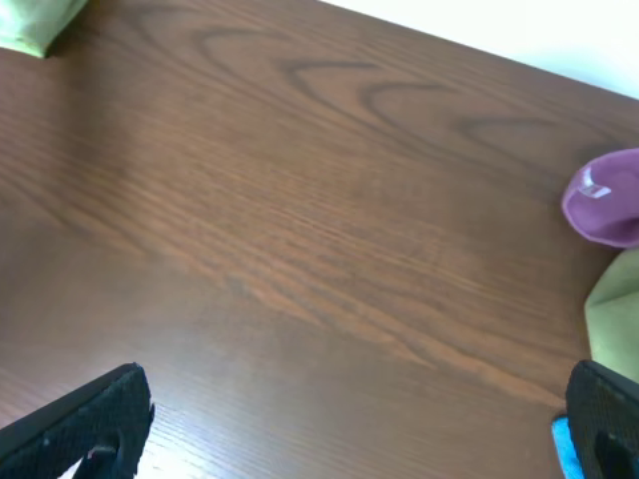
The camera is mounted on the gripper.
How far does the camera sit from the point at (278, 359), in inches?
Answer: 15.2 in.
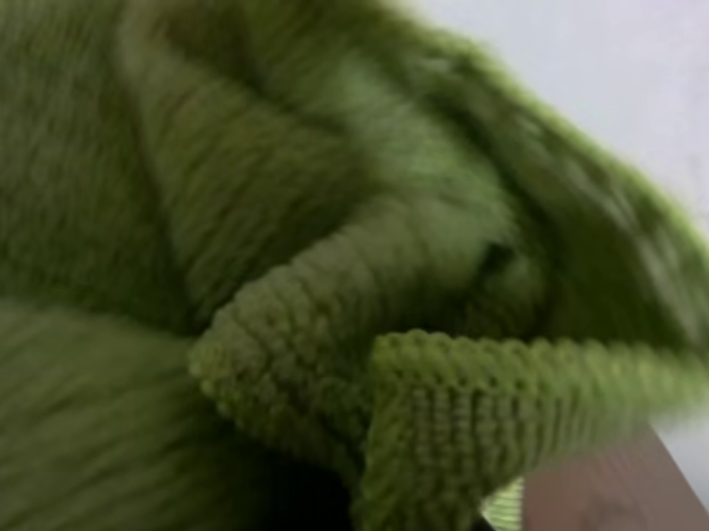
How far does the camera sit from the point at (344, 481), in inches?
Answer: 2.7 in.
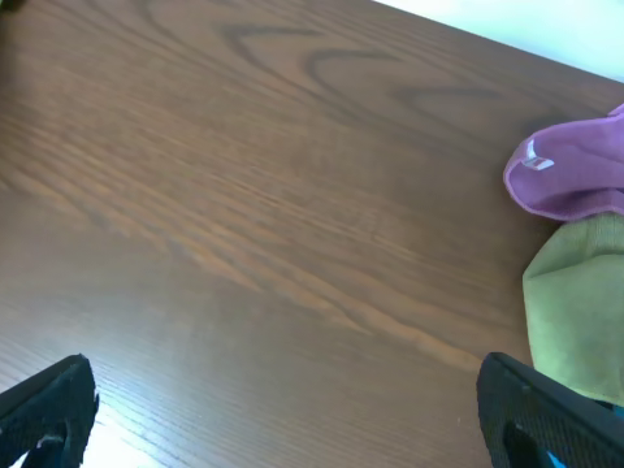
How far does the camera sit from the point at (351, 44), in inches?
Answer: 18.2 in.
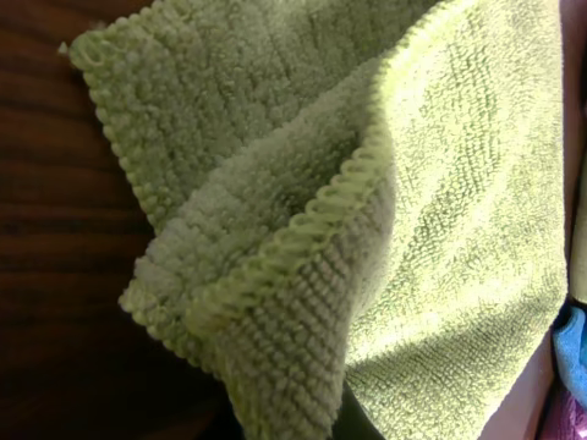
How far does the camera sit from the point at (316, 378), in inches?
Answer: 2.5 in.
